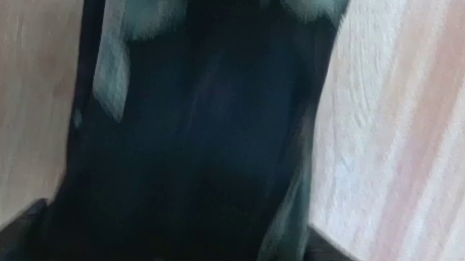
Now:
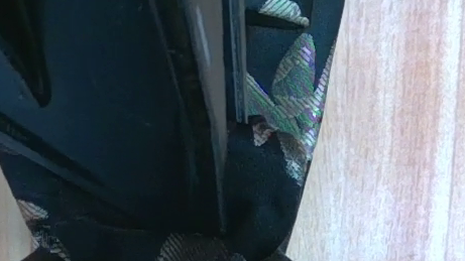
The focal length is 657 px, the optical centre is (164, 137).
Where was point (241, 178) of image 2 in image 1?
moved
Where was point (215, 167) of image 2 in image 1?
moved
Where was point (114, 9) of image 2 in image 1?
moved
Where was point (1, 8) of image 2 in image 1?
moved
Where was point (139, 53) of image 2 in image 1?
moved
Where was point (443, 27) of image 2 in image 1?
out of view
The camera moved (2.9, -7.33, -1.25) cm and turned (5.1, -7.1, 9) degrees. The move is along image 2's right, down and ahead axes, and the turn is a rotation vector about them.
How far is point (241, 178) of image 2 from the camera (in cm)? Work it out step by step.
In image 1: it moved, so can't triangulate
Depth ≈ 11.2 cm
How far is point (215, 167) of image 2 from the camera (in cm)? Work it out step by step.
In image 1: it moved, so can't triangulate
Depth ≈ 9.7 cm
